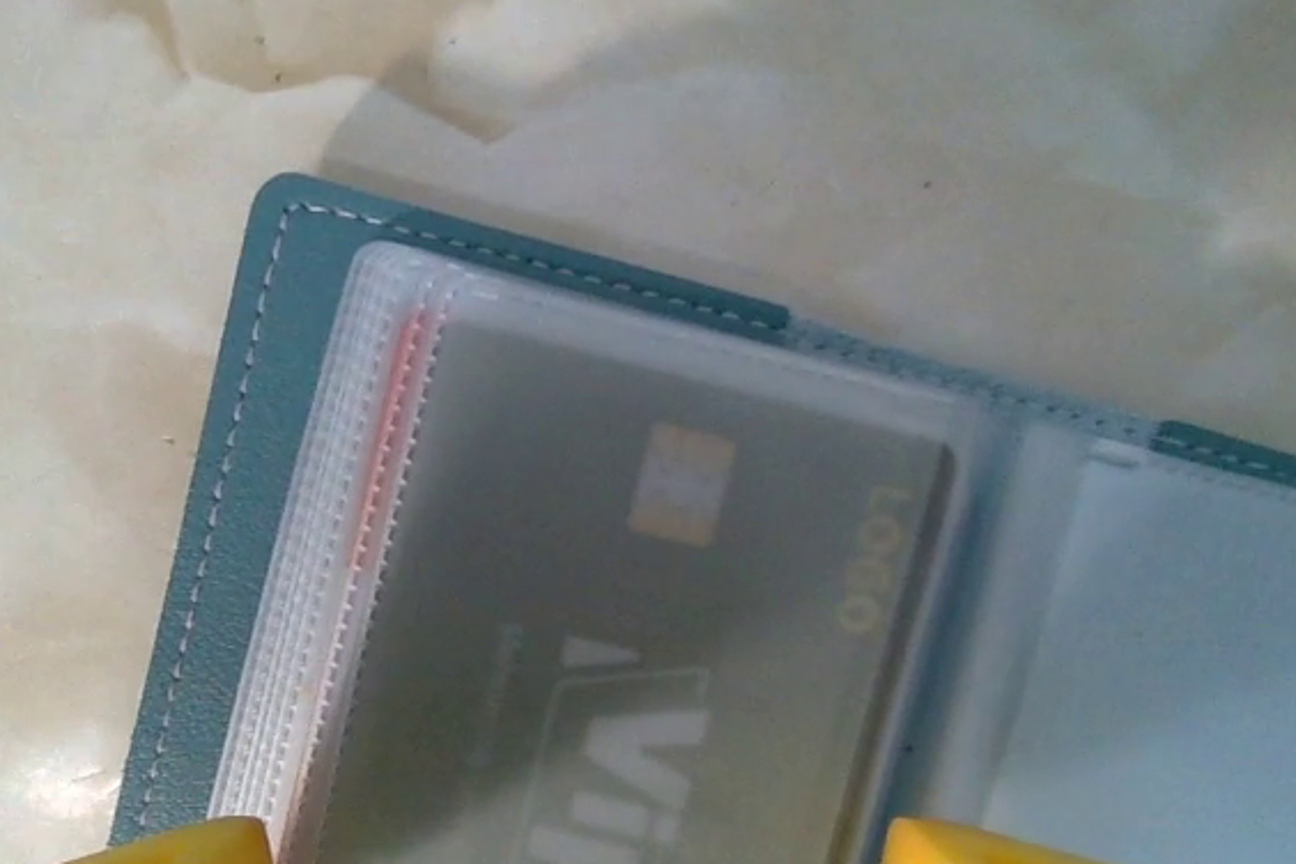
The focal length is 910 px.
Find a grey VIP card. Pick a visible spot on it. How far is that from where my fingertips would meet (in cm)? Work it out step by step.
Where the fingertips would meet: at (581, 863), depth ≈ 9.3 cm
Grey VIP card: at (644, 616), depth ≈ 9.2 cm
Ahead = object depth − fingertip depth = 9.2 − 9.3 = -0.1 cm
Right of the fingertips ≈ 0.6 cm
Down from the fingertips ≈ -2.6 cm
Straight-line distance = √(ahead² + right² + down²) = √((-0.1)² + 0.6² + (-2.6)²) = 2.7 cm
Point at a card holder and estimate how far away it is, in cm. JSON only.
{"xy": [603, 582], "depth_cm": 9.2}
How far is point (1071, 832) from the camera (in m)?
0.099
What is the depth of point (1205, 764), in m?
0.099
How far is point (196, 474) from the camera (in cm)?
9.8
